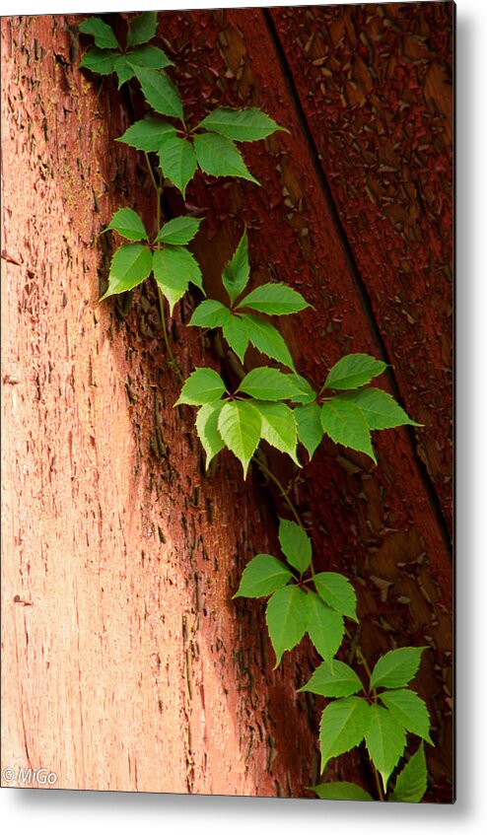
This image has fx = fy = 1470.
Prompt: Tell me the distance from the viewpoint to the spot at pixel (281, 170).
A) 2.280 m B) 1.590 m C) 0.773 m D) 1.108 m
Response: D

Prompt: What's the depth of the green leaf at pixel (241, 124) in this frame?
A) 0.560 m B) 1.096 m
Response: B

Prompt: Checking: how far is the spot at pixel (251, 526) from my camera right now?
A) 1.121 m B) 1.600 m
Response: A

Prompt: Is the spot at pixel (385, 618) at less than 0.45 m from the camera?
A) No B) Yes
Response: A

Prompt: Using depth, how far is the green leaf at pixel (241, 124) from the spot at pixel (455, 324)?
A) 0.137 m B) 0.219 m C) 0.350 m D) 0.086 m
Response: B

Prompt: How far back from the lens is the spot at pixel (455, 324)?
A) 0.544 m B) 1.092 m C) 0.771 m D) 1.546 m
Response: B

Prompt: Distance from the spot at pixel (281, 170) to the spot at pixel (385, 618)?
A) 0.076 m B) 0.163 m C) 0.347 m D) 0.036 m
Response: C

